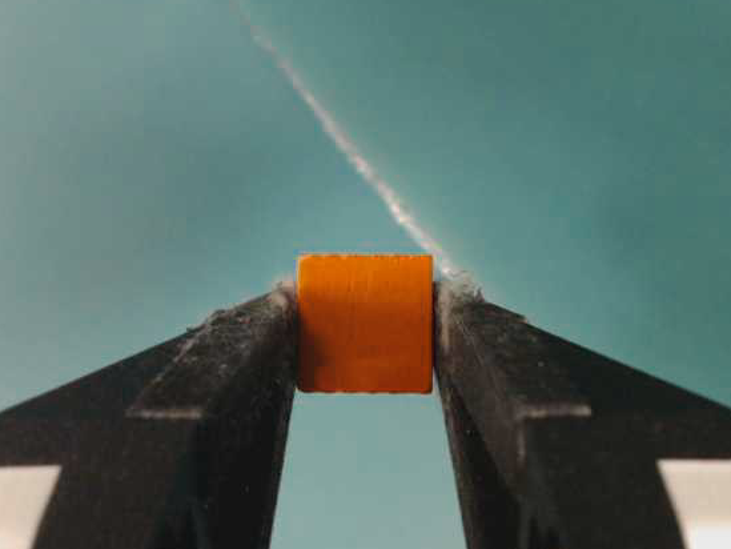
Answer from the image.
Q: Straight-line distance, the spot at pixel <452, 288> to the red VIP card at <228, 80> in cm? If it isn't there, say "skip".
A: skip
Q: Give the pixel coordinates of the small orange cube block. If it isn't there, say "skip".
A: <365, 321>
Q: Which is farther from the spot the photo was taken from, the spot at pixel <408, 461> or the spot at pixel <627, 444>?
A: I think the spot at pixel <408, 461>.
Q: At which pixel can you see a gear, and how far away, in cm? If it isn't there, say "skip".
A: skip
